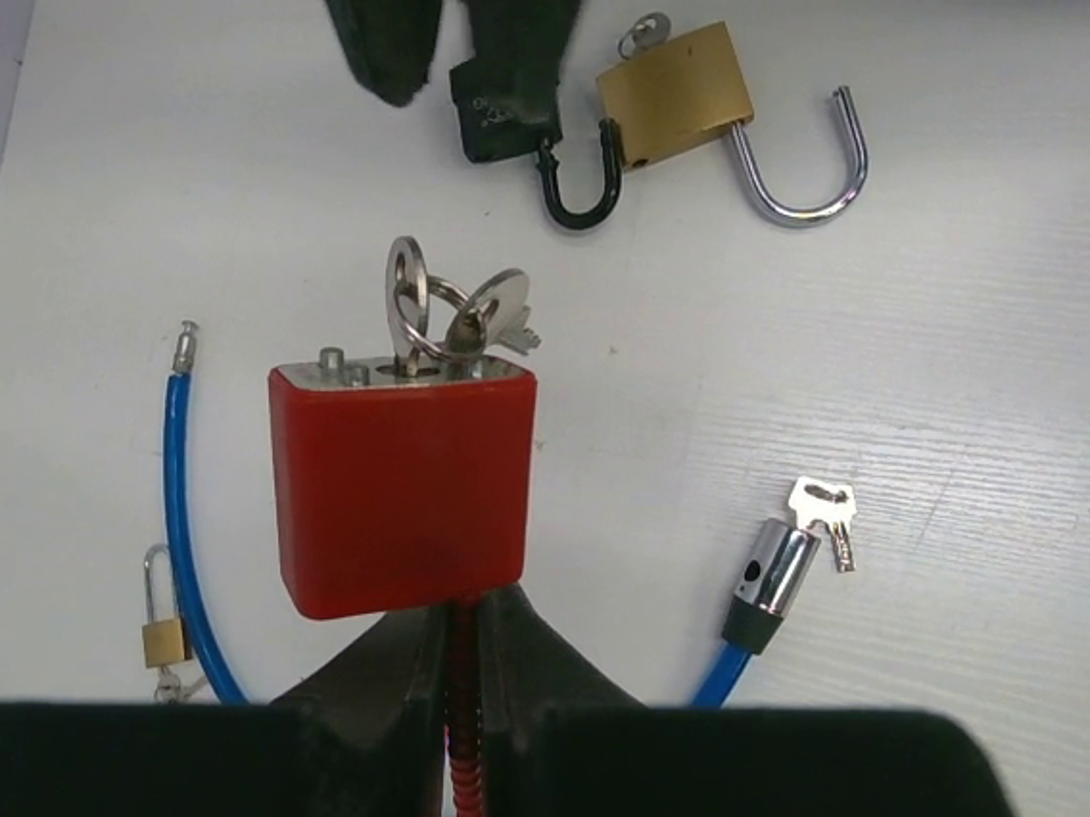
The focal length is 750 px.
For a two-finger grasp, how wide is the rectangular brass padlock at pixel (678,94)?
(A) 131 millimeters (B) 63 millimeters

(B)

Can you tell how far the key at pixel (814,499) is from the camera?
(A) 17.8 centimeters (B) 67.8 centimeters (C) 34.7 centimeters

(C)

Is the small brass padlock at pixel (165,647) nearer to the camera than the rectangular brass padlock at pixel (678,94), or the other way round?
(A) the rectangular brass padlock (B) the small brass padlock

(A)

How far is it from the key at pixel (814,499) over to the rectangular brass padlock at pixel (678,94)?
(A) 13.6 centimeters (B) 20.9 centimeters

(B)

